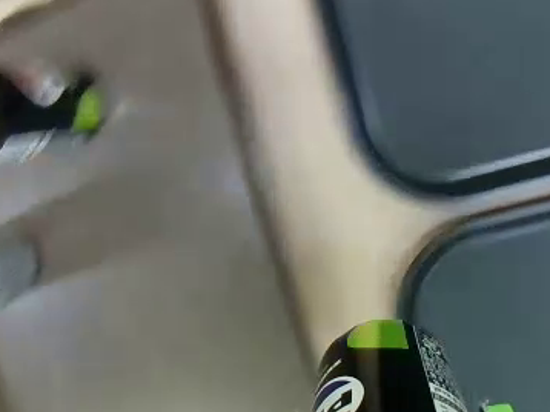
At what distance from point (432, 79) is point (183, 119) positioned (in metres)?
0.148

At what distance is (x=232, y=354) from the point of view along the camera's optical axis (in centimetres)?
35.5

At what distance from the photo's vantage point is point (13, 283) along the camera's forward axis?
337 mm

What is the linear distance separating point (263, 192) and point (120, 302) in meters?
0.124

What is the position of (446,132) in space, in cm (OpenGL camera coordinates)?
(9.6, 4.3, -30.6)

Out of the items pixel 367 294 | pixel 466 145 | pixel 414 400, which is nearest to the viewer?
pixel 414 400

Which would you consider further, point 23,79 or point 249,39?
point 249,39

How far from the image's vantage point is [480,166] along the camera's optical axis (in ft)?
1.005

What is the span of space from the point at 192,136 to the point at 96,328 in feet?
0.495

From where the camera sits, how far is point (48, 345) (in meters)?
0.382

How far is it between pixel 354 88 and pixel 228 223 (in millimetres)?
110

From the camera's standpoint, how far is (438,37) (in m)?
0.298

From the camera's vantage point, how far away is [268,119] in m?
0.326

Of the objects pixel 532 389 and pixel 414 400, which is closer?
pixel 414 400

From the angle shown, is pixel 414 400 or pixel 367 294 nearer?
pixel 414 400

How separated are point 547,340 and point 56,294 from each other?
334 millimetres

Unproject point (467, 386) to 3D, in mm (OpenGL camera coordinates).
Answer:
(124, -116, -331)

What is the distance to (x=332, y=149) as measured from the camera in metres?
0.322

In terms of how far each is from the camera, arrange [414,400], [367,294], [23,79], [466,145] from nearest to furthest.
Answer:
[414,400] < [23,79] < [466,145] < [367,294]

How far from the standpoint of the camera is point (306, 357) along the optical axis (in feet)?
1.138

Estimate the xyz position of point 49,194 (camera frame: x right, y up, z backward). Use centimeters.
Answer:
(-15.3, 1.1, -35.8)

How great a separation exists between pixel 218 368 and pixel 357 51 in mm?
218

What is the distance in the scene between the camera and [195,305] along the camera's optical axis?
353 mm
